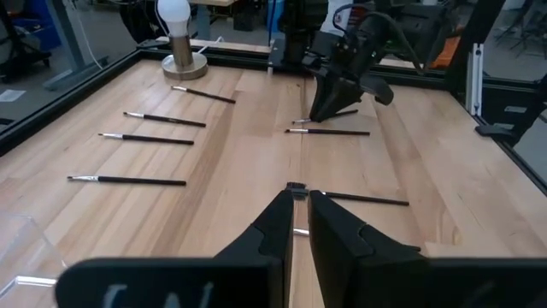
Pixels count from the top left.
Is the handle at (103, 179) leftwards compared to the claw?
A: No
B: Yes
Answer: B
How far away does the handle at (103, 179) sit from the point where this was shot?
A: 34 centimetres
B: 65 centimetres
Answer: A
